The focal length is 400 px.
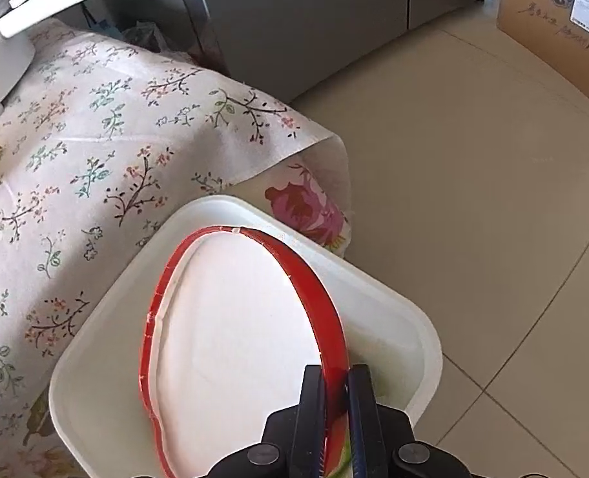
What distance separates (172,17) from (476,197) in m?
0.56

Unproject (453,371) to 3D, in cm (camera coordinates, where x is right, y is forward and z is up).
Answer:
(19.9, 45.0, -16.6)

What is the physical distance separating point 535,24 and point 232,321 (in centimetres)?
92.1

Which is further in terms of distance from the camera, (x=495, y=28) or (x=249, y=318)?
(x=495, y=28)

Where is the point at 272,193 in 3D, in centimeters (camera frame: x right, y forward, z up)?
(-1.9, 33.8, 3.9)

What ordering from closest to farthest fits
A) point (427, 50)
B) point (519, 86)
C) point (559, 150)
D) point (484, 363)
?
1. point (484, 363)
2. point (559, 150)
3. point (519, 86)
4. point (427, 50)

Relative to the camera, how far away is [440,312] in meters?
0.49

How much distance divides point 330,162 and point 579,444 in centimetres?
47.2

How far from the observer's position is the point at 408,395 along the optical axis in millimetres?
223

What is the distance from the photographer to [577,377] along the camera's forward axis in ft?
1.34

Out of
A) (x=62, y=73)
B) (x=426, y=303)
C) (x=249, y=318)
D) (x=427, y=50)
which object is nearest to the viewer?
(x=249, y=318)

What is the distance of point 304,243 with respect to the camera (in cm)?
26.8

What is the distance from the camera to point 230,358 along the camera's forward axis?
0.524 feet

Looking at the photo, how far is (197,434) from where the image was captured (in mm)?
159

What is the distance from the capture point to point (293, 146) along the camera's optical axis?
12.26 inches

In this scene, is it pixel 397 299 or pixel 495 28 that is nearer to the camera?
pixel 397 299

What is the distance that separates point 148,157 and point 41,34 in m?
0.47

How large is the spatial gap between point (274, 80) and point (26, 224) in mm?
451

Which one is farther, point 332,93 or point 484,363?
point 332,93

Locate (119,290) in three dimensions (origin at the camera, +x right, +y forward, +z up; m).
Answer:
(-0.133, 0.277, -0.036)

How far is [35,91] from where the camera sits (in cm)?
38.6

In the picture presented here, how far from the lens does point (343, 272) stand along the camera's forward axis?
254 millimetres

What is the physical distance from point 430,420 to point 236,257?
390mm
